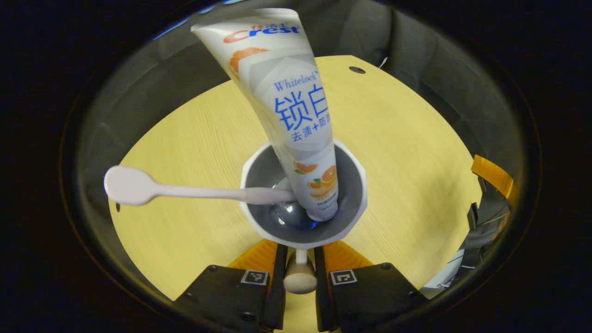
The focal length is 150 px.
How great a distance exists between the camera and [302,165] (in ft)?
0.22

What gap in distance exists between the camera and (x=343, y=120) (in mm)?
255

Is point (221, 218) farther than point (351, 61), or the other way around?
point (351, 61)

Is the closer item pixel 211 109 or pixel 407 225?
pixel 407 225

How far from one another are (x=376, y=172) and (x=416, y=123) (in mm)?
218

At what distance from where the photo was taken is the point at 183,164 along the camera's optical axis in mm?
216

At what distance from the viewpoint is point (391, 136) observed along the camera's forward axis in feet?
0.80

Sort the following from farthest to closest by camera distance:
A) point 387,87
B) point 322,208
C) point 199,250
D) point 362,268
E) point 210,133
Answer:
point 387,87, point 210,133, point 199,250, point 322,208, point 362,268

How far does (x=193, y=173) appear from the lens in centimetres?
21.1

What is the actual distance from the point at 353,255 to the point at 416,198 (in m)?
0.21

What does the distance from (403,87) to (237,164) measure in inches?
21.58

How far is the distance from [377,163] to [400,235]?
0.482ft

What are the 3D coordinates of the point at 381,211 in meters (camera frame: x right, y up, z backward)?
(0.130, -0.074, -0.193)

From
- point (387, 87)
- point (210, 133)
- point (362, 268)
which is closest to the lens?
point (362, 268)

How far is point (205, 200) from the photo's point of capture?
0.637 ft

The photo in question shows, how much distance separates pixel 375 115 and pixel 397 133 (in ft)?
0.20

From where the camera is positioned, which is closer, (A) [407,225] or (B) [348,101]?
(A) [407,225]

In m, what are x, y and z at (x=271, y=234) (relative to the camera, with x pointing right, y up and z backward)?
(-0.015, -0.044, -0.080)

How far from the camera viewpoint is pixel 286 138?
56 mm

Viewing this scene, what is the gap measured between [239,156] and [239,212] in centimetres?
9.9

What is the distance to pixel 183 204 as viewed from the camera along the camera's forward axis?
18.9cm

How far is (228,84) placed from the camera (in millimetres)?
304

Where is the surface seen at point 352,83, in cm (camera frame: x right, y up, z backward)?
(14.4, 25.0, -30.3)
